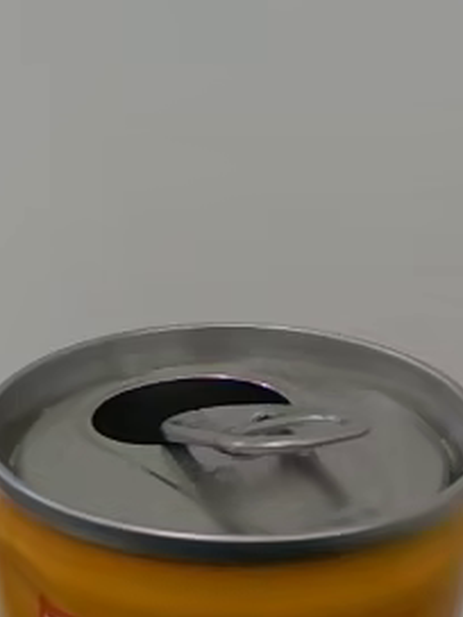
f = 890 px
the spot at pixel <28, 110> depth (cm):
26.0
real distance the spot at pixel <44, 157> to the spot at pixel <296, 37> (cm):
8.0
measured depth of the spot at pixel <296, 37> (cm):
23.3
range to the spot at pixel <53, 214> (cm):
26.2
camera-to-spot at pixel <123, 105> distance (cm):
25.0
